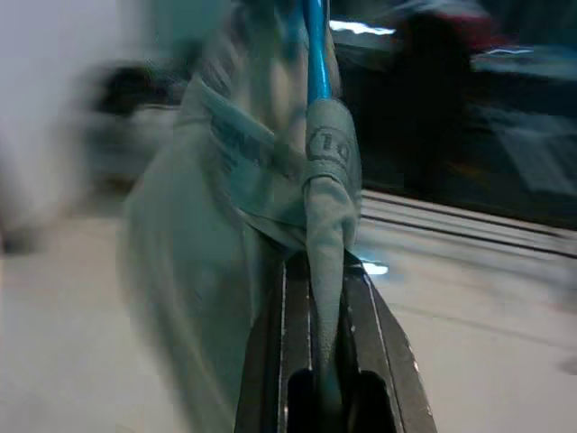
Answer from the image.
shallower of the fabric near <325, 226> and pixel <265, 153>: fabric near <325, 226>
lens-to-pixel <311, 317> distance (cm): 7
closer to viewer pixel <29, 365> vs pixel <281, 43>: pixel <281, 43>
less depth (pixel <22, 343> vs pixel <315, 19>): pixel <315, 19>
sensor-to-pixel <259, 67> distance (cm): 14
